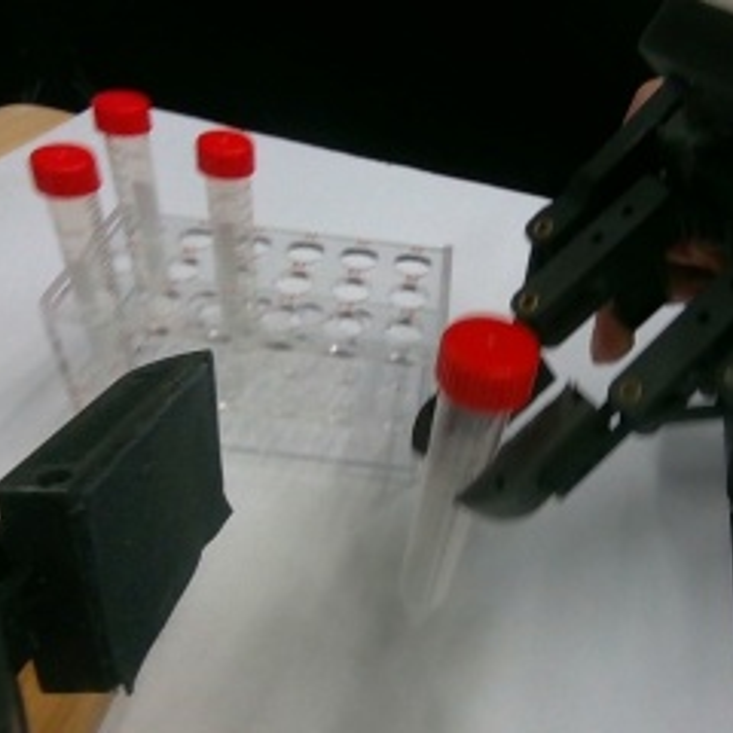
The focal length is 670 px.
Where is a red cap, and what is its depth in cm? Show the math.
Location: (490, 352)
Edge pixels: (438, 363), (539, 363)
Apparent size = 539 − 438 = 101 px
Real size ≈ 2.1 cm
Depth = focal length × real size ÷ apparent size = 670 × 2.1 ÷ 101 = 13.9 cm
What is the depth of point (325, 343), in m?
0.254
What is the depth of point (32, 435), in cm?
29.3
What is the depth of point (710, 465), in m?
0.316
